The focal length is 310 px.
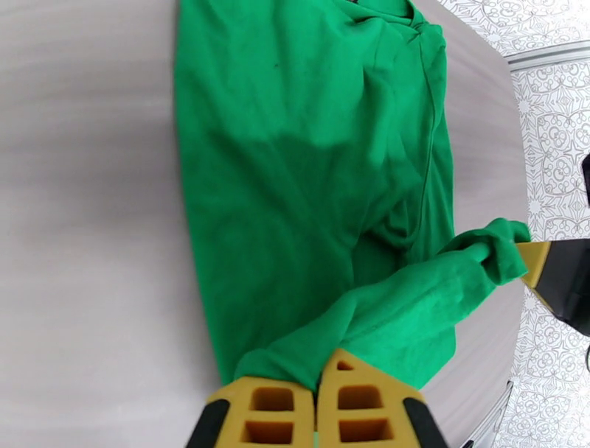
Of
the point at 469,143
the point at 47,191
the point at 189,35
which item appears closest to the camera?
the point at 47,191

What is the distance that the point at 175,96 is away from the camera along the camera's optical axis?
0.469 ft

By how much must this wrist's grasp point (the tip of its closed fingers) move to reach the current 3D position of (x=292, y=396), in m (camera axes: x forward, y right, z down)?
(-0.023, -0.005, -0.005)

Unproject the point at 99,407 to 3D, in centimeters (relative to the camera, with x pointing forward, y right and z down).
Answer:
(11.3, -11.1, 10.2)

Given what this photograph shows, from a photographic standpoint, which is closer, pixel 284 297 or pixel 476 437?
pixel 284 297

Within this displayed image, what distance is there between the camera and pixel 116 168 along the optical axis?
0.13 meters

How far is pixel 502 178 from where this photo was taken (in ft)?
1.27

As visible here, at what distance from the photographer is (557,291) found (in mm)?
154

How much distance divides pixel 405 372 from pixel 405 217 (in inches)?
5.60

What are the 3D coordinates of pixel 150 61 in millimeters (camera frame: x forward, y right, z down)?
(134, -82, -85)

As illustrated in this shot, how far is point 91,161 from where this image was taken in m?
0.12

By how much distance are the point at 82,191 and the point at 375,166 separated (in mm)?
177

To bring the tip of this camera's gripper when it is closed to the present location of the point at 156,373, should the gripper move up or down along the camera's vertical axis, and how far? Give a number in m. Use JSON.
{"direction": "down", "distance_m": 0.034}

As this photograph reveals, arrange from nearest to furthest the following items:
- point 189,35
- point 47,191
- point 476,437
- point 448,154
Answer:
point 47,191, point 189,35, point 448,154, point 476,437

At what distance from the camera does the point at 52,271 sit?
0.11 m

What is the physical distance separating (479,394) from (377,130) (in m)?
0.48

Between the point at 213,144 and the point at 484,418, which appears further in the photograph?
the point at 484,418

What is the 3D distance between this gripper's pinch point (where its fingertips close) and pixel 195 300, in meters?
0.09

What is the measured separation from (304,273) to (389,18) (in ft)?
0.77

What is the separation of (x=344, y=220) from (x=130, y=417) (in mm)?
180

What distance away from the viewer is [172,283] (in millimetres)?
144

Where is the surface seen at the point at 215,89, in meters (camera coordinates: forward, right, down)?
(0.148, -0.046, -0.068)

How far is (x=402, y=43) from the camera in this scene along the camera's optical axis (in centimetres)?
23.9

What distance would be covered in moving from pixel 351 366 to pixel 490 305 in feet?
1.33

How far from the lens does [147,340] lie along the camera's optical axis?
0.441 ft

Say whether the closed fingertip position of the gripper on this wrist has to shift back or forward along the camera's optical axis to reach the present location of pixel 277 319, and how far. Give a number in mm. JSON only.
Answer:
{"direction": "forward", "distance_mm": 81}

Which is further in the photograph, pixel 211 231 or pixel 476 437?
pixel 476 437
